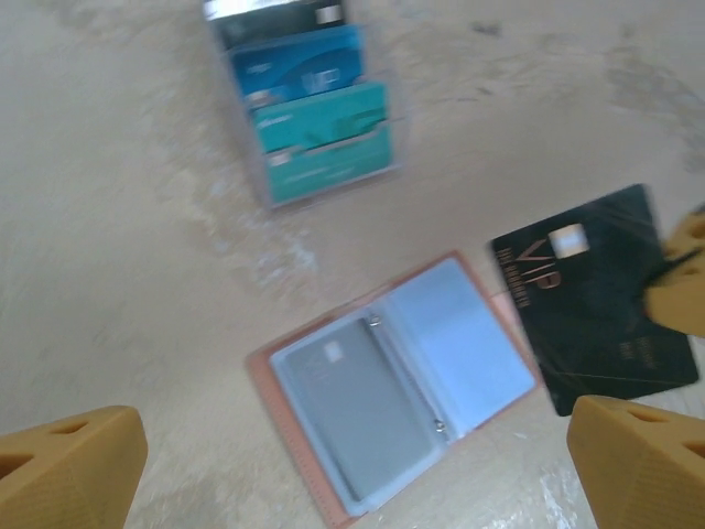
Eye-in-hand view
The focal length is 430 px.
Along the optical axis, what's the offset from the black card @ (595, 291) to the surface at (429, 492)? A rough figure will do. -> 89 millimeters
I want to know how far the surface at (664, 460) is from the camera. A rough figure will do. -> 66 millimeters
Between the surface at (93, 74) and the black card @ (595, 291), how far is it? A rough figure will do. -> 328 millimeters
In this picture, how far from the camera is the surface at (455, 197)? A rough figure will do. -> 318 millimeters
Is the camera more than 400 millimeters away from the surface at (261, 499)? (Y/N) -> N
